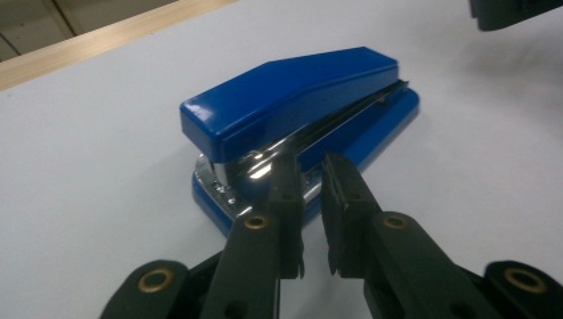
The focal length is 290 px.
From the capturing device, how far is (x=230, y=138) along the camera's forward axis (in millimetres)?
91

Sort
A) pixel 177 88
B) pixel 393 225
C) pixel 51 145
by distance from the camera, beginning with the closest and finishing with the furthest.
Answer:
pixel 393 225
pixel 51 145
pixel 177 88

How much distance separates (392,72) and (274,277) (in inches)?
5.08

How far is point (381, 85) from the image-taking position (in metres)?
0.147

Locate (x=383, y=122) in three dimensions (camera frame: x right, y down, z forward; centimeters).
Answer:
(5.5, -2.0, 15.6)

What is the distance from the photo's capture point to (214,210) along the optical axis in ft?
0.415

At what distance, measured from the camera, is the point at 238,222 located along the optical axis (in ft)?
0.232

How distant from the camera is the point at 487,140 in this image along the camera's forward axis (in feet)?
0.522

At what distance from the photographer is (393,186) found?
142mm

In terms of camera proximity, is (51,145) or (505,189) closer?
(505,189)

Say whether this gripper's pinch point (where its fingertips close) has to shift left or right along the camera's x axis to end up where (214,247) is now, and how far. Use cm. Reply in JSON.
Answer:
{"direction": "left", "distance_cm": 3.9}

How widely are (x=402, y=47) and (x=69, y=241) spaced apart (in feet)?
0.805

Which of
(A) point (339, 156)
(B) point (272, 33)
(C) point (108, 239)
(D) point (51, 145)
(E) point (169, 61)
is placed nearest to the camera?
(A) point (339, 156)

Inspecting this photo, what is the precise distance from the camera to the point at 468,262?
11.7 cm

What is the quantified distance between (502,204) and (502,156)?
32mm

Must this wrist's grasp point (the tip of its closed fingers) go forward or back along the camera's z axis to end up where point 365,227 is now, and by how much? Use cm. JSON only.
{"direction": "back", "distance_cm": 3.9}

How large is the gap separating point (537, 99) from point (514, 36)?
0.261 feet

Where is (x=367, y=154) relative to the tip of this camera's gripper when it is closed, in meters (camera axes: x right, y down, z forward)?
(0.033, -0.010, 0.031)

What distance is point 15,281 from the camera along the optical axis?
0.119 meters

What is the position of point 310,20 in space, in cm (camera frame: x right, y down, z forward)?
(2.5, -12.3, 25.4)

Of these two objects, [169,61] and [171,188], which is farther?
[169,61]

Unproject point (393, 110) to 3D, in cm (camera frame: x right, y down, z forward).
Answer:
(6.3, -2.7, 16.1)

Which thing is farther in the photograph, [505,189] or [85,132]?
[85,132]

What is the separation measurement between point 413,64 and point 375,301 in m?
0.186

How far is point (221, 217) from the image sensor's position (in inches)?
4.89

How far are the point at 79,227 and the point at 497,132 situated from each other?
0.224 metres

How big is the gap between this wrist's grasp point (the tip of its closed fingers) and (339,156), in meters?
0.020
